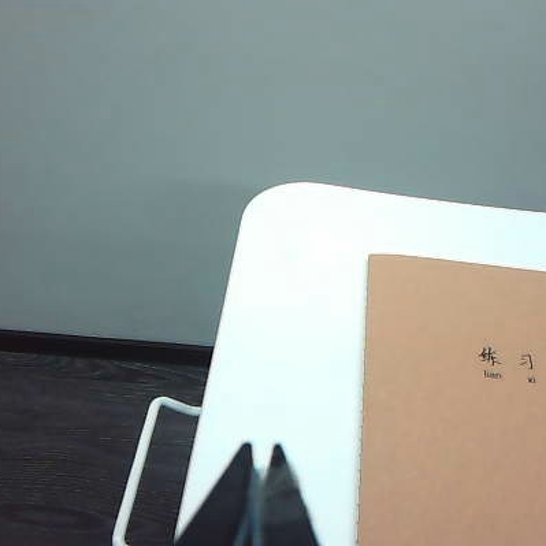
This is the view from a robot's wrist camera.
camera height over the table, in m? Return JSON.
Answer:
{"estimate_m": 0.276}
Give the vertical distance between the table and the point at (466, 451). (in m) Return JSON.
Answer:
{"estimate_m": 0.000}
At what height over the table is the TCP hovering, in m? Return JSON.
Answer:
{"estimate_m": 0.188}
